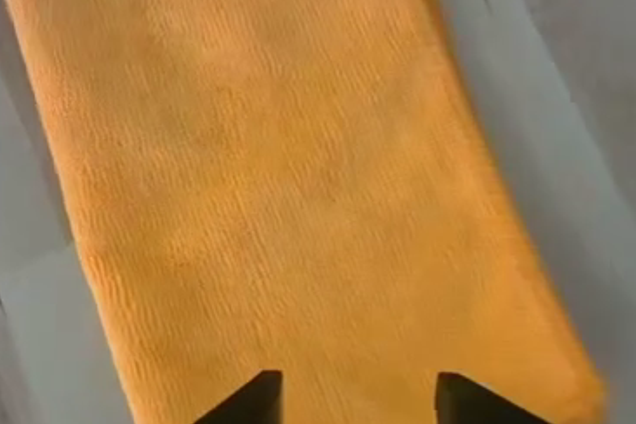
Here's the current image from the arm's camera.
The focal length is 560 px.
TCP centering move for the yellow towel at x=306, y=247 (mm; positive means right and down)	(-11, -6)
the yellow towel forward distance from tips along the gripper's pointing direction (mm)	90
